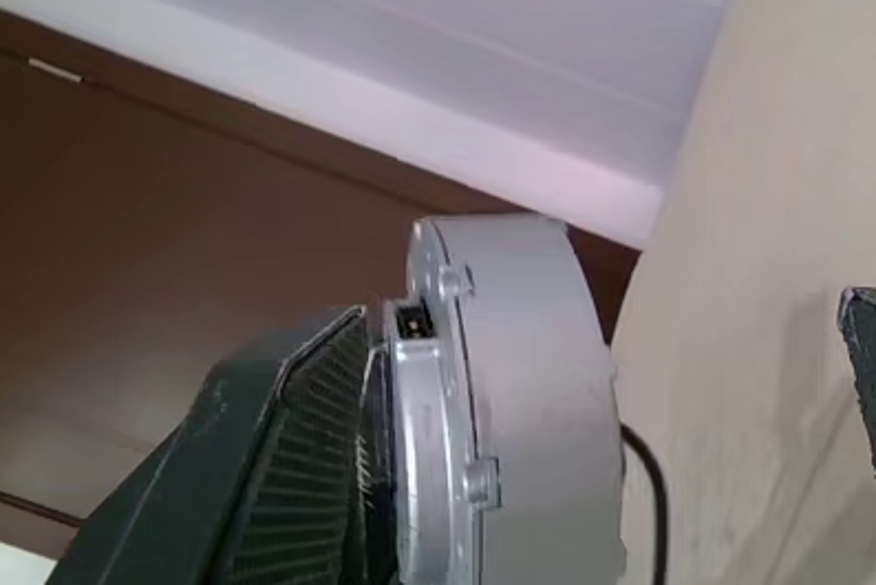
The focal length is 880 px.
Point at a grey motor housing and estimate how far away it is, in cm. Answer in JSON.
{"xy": [506, 431], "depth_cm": 12.5}
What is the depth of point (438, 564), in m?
0.135
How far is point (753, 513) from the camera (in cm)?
31.3
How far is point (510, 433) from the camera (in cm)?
12.5
